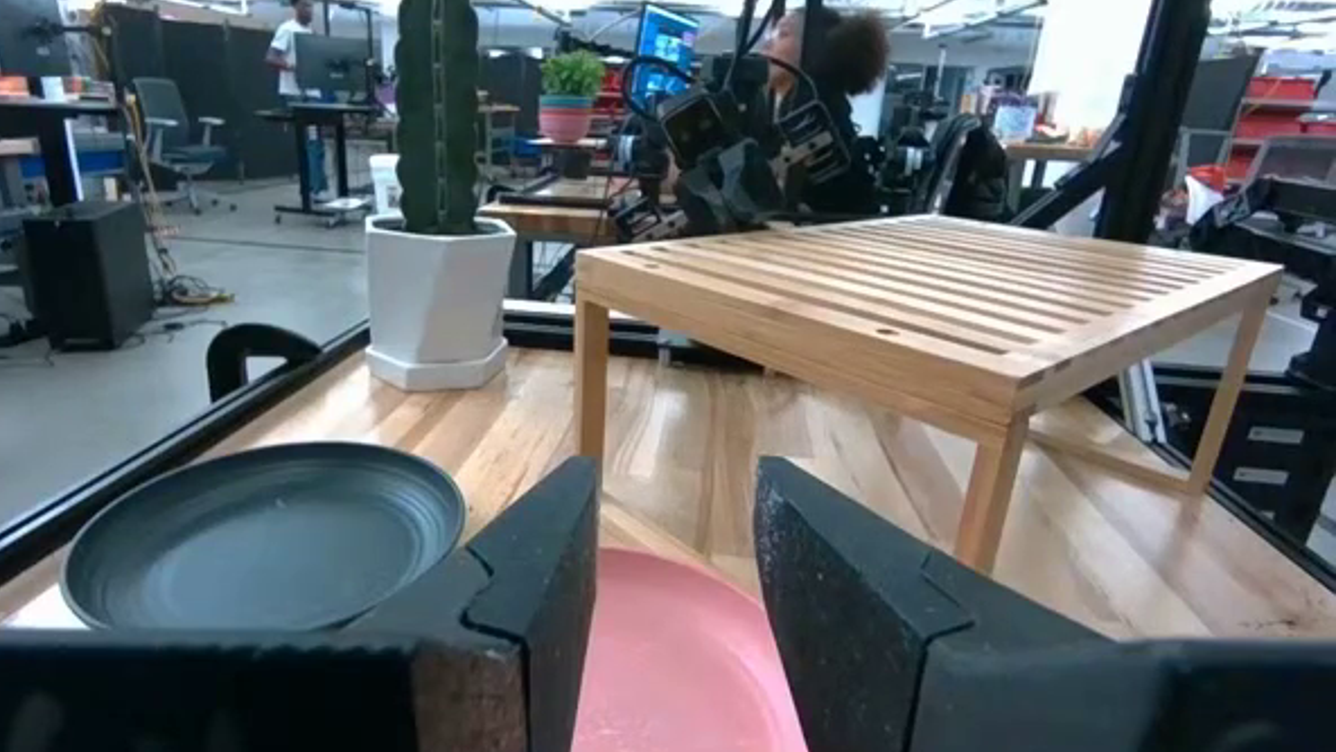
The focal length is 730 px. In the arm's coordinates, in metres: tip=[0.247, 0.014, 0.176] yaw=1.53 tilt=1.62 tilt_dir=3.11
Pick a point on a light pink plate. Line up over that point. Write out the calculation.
Light pink plate: pixel (669, 662)
Where the gripper would land: below the image
Gap right in the image ~ 0.020 m
Gap up in the image ~ 0.193 m
Image right, in the arm's axes = (cos(yaw), sin(yaw)) = (cos(1.53), sin(1.53)) = (0.041, 0.999)
Image up, in the arm's axes = (-sin(yaw), cos(yaw)) = (-0.999, 0.041)
Move = gap right * image right + gap up * image up = 0.020 * (0.041, 0.999) + 0.193 * (-0.999, 0.041) = (-0.192, 0.028) m
New position = tip + move = (0.247, 0.014) + (-0.192, 0.028) = (0.055, 0.042) m
Distance to move = sqrt((-0.192)**2 + 0.028**2) = 0.194 m
Lined up already (within 0.02 m)? 0.194 >= 0.02, so no
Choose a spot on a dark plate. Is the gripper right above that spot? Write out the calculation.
Dark plate: pixel (262, 540)
Where the gripper would land: below the image
Gap right in the image ~ -0.216 m
Gap up in the image ~ 0.278 m
Image right, in the arm's axes = (cos(yaw), sin(yaw)) = (cos(1.53), sin(1.53)) = (0.041, 0.999)
Image up, in the arm's axes = (-sin(yaw), cos(yaw)) = (-0.999, 0.041)
Move = gap right * image right + gap up * image up = -0.216 * (0.041, 0.999) + 0.278 * (-0.999, 0.041) = (-0.287, -0.204) m
New position = tip + move = (0.247, 0.014) + (-0.287, -0.204) = (-0.040, -0.190) m
Distance to move = sqrt((-0.287)**2 + (-0.204)**2) = 0.352 m
Lined up (within 0.02 m)? 0.352 >= 0.02, so no
